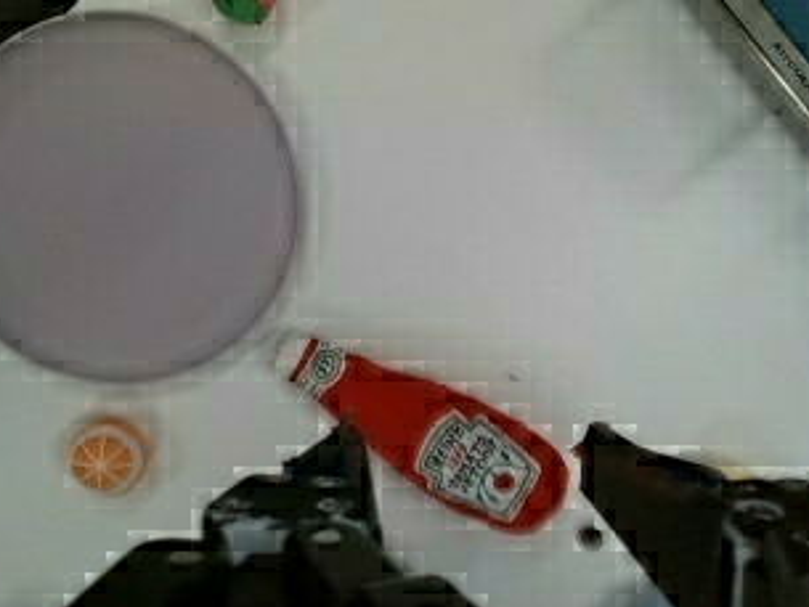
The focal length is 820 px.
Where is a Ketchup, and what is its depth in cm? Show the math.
Position in the image: (423, 430)
Edges: (298, 363), (560, 504)
Size in the image = √((560 - 298)² + (504 - 363)²) = 298 px
Physical size ≈ 18.7 cm
Depth = focal length × physical size / size in the image = 820 × 18.7 / 298 = 51.5 cm
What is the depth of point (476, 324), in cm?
56.4
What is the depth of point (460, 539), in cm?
56.6
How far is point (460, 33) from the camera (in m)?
0.566
